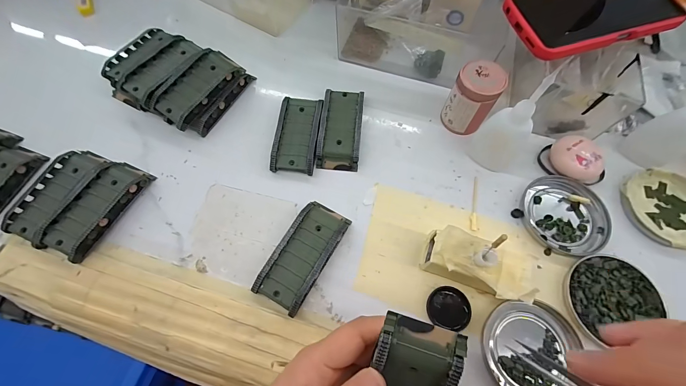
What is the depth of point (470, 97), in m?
0.295
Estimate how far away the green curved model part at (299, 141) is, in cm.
32.5
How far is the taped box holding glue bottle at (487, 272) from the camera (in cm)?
26.0
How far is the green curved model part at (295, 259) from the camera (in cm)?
27.4
